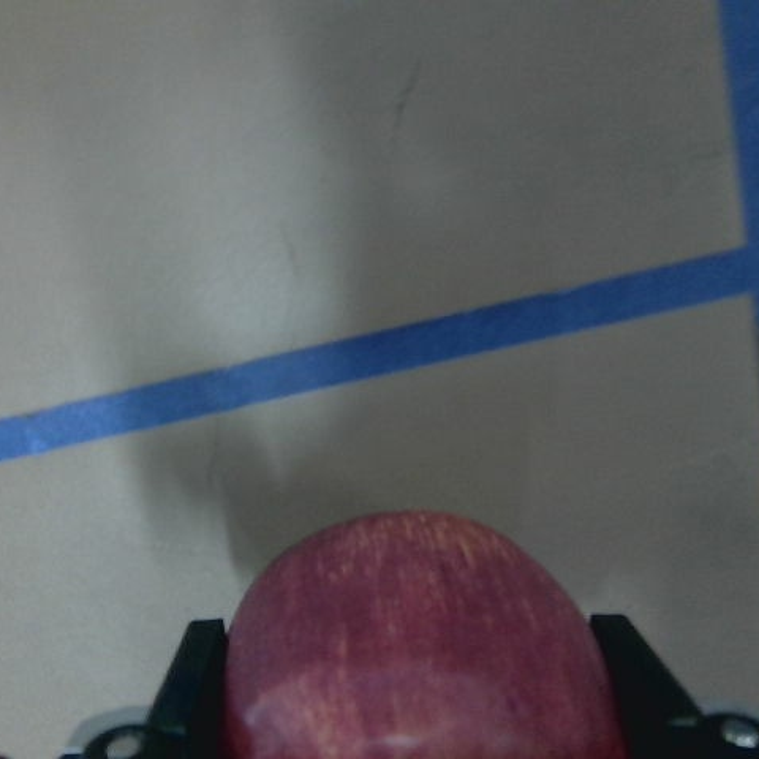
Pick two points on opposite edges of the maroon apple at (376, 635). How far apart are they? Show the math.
Physical size ≈ 6.6 cm
Edges: (230, 635), (592, 635)
Size in the image = 592 - 230 = 362 px
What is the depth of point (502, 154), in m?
0.150
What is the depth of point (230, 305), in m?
0.160
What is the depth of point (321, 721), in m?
0.115
